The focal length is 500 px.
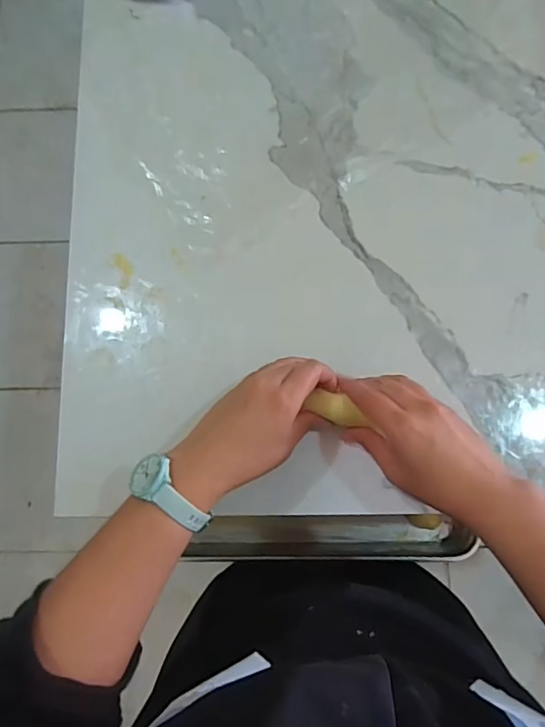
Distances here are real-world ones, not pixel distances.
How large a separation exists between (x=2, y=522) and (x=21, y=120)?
997mm

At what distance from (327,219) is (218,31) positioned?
0.221 metres

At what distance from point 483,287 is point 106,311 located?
336 mm

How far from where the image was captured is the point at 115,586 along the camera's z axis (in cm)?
31.8

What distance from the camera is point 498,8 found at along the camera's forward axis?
0.497 m

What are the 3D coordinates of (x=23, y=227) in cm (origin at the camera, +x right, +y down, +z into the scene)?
(-66.5, -36.0, 135.2)

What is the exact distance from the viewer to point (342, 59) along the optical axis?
1.644ft

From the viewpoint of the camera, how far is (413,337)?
0.445 m

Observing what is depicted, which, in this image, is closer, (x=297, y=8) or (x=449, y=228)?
(x=449, y=228)

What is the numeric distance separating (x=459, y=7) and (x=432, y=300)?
295mm

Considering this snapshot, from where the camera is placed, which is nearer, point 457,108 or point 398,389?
point 398,389

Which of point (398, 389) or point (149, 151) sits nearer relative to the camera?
point (398, 389)

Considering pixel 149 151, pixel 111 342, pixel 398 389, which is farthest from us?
pixel 149 151

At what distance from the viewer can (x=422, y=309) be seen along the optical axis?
0.451 metres

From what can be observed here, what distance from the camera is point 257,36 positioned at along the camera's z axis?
509mm

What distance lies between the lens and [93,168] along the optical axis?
48.0 cm

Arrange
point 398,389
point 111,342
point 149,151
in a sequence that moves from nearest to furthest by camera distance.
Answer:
point 398,389 → point 111,342 → point 149,151

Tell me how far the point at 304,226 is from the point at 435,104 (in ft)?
0.564

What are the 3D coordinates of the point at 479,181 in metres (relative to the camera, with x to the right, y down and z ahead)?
(0.189, -0.165, 0.474)

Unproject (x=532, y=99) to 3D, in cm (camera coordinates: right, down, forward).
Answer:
(24.2, -24.5, 49.0)

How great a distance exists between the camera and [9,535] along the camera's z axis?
118.3 cm

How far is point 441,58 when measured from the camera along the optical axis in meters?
0.500

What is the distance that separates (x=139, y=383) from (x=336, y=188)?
254 mm
